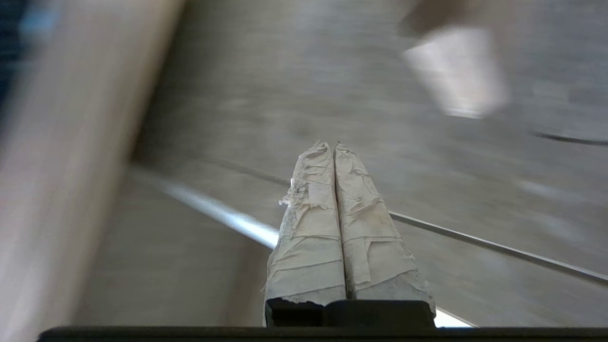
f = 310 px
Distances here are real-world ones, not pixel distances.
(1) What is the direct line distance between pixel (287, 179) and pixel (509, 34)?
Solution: 239 millimeters
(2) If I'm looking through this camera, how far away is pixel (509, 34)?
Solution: 233 millimeters
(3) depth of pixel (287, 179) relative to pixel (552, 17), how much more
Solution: 125 millimeters
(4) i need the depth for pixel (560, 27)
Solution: 212 millimeters
